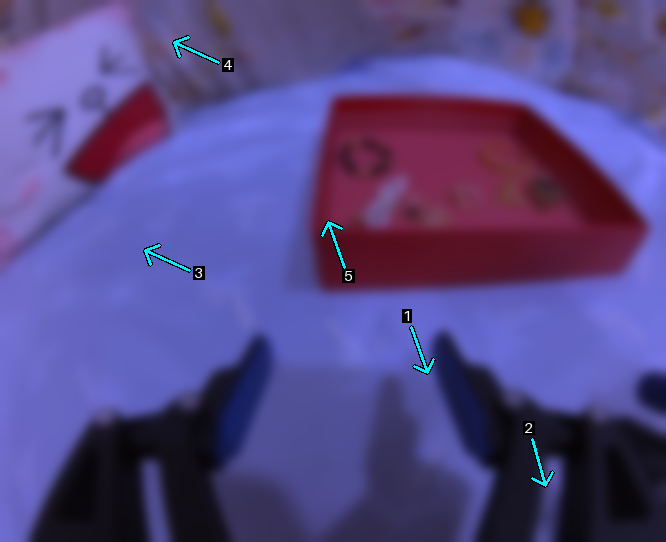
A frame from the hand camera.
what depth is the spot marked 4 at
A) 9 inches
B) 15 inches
B)
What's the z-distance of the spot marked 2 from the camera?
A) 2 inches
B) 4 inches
B)
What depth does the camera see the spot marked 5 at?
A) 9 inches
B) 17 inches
A)
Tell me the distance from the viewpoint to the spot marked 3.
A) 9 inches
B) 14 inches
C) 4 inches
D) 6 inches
A)
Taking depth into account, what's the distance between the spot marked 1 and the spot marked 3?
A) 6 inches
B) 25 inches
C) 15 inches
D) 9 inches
D)
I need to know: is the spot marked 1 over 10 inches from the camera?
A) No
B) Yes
A)
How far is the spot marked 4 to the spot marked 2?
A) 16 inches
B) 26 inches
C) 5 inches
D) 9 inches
B)
